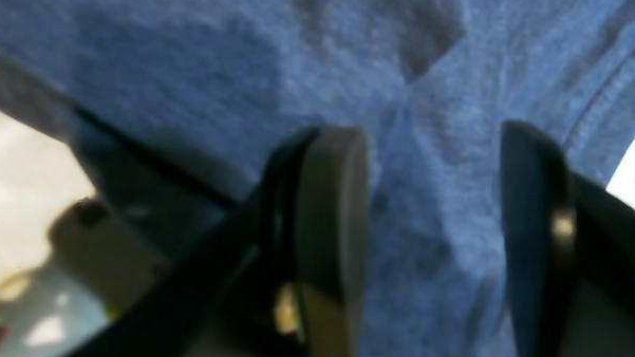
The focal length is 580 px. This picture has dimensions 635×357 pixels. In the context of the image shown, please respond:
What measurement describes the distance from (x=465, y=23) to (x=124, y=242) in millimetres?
123

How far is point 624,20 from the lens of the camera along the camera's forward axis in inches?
8.53

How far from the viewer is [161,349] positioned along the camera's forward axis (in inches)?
2.67

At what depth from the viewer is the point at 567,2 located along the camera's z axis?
20.6cm

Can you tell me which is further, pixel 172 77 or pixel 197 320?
pixel 172 77

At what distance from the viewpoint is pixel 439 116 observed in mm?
187

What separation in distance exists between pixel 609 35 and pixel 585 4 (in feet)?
0.056

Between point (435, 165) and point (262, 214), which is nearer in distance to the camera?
point (262, 214)

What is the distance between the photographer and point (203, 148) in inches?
6.05

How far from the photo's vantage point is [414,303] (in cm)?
17.1

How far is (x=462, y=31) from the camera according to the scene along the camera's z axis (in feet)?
0.620

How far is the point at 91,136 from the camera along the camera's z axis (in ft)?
0.484

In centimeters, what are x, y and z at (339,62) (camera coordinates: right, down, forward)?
(0.7, -3.4, 17.0)

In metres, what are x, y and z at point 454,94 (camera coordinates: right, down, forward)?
(0.046, -0.028, 0.189)

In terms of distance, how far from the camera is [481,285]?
0.585 ft

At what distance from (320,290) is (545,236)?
0.110ft

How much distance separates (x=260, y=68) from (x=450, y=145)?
68 millimetres

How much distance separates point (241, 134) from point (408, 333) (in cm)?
7.4

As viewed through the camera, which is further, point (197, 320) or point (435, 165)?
point (435, 165)

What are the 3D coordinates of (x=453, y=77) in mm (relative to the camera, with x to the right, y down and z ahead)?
(46, -34, 188)

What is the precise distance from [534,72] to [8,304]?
0.171m
